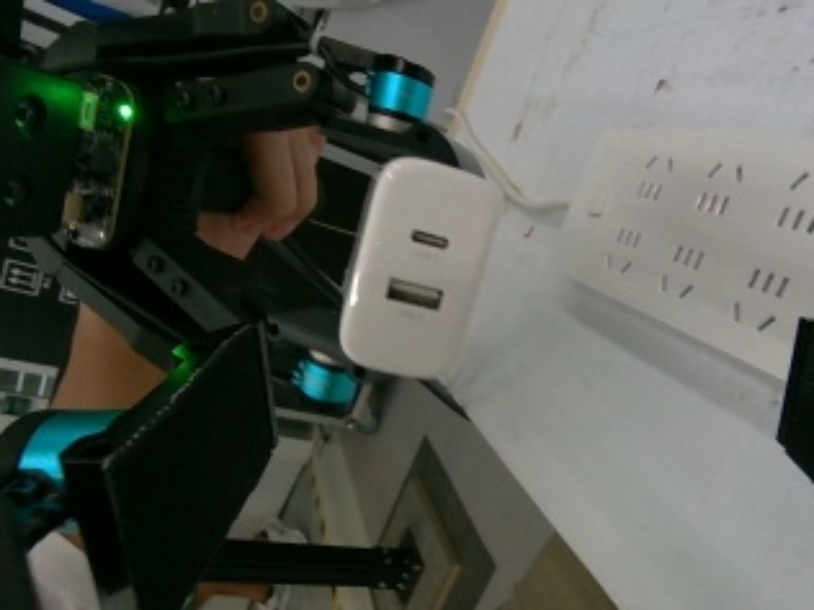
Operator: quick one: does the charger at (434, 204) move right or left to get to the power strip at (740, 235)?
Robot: right
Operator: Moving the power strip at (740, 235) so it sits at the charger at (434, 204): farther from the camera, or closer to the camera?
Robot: closer
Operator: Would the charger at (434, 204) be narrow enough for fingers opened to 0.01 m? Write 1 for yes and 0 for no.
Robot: 0
